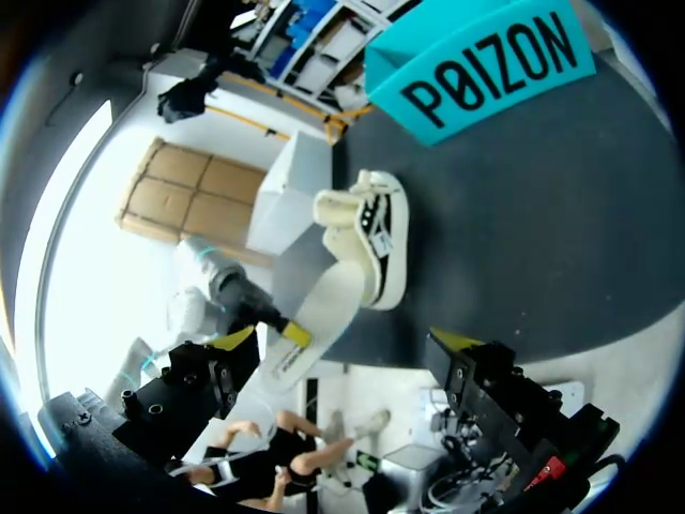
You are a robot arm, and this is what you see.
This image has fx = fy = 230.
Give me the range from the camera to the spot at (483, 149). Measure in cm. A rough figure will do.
27 centimeters
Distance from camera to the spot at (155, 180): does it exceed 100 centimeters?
Yes
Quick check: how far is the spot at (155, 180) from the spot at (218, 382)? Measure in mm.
1891 millimeters
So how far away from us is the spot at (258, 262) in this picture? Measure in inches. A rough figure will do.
63 inches
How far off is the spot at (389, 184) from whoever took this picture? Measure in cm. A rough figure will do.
38 centimeters
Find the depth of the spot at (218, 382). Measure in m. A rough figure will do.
0.07 meters
